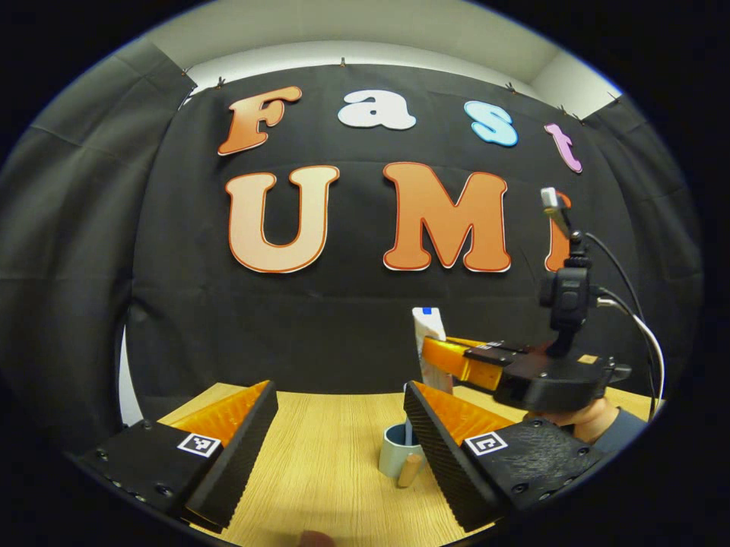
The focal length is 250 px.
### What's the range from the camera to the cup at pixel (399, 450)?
27.6cm

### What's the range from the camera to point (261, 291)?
62.2cm

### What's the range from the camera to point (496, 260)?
64.6cm

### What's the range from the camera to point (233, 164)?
62.2cm

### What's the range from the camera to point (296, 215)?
63.4cm

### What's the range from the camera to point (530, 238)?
61.7cm

